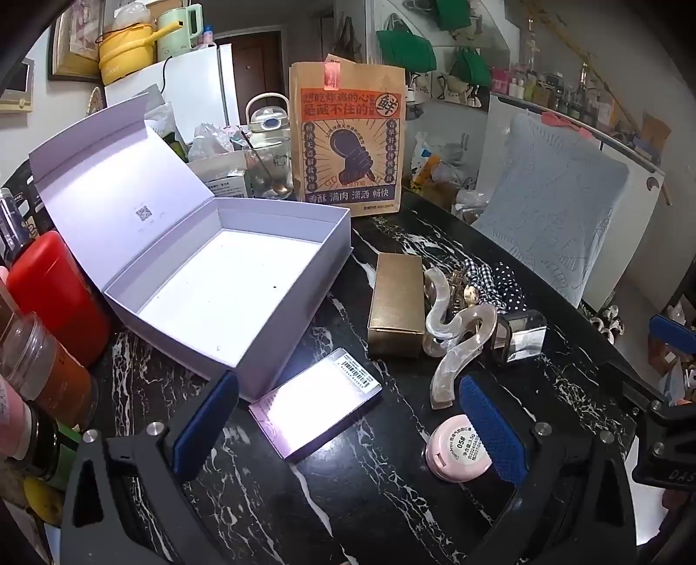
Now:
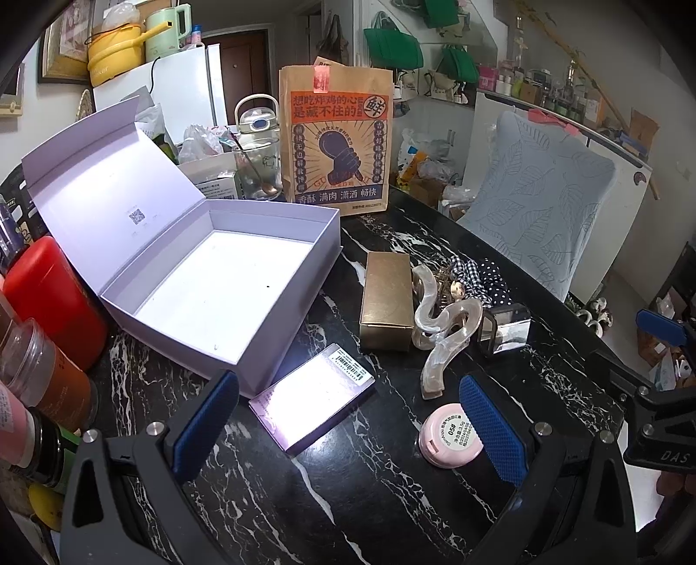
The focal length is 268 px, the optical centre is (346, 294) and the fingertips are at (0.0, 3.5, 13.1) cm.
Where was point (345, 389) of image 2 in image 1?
[351, 397]
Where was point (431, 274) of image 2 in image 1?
[443, 277]
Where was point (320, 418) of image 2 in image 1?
[323, 426]
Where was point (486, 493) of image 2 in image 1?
[493, 509]
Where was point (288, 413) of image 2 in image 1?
[290, 419]
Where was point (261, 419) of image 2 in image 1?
[261, 425]
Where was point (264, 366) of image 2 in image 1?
[267, 369]
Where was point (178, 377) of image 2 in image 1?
[178, 378]
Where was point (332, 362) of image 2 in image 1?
[338, 367]
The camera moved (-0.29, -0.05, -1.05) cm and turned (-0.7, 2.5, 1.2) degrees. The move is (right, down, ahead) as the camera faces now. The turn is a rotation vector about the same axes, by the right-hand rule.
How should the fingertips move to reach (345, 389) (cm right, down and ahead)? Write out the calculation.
Same point in image 1: (351, 397)
Lens distortion: small
With the camera's turn undone = (351, 397) rotated by (0.7, -2.5, -1.2) degrees = (341, 393)
Disparity in x = 341 - 345 = -4 px, too small to triangulate
Depth ≈ 19.4 cm
Right of the camera ≈ -0.1 cm
Down from the camera ≈ 7.3 cm
Offset = (right, down, depth) - fingertips = (-0.1, 7.3, 19.4) - (0.0, 3.5, 13.1) = (-0.1, 3.8, 6.3) cm
Between the fingers? no
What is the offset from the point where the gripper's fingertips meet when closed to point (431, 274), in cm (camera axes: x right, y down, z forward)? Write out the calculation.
Same point in image 1: (443, 277)
Lens distortion: small
With the camera's turn undone = (443, 277) rotated by (0.7, -2.5, -1.2) degrees = (430, 272)
Disparity in y = 272 - 274 = -2 px, too small to triangulate
Depth ≈ 24.8 cm
Right of the camera ≈ 8.1 cm
Down from the camera ≈ -1.9 cm
Offset = (right, down, depth) - fingertips = (8.1, -1.9, 24.8) - (0.0, 3.5, 13.1) = (8.1, -5.4, 11.7) cm
Between the fingers? no
